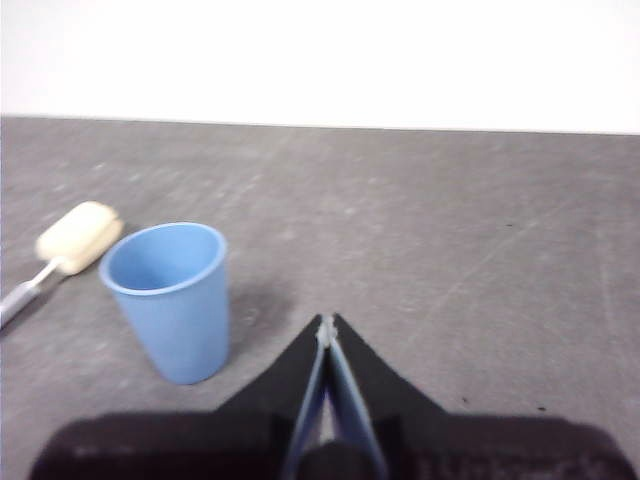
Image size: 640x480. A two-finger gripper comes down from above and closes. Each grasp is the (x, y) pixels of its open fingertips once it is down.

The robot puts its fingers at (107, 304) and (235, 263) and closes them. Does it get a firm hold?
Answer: Yes

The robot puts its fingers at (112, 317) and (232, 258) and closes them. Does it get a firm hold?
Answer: Yes

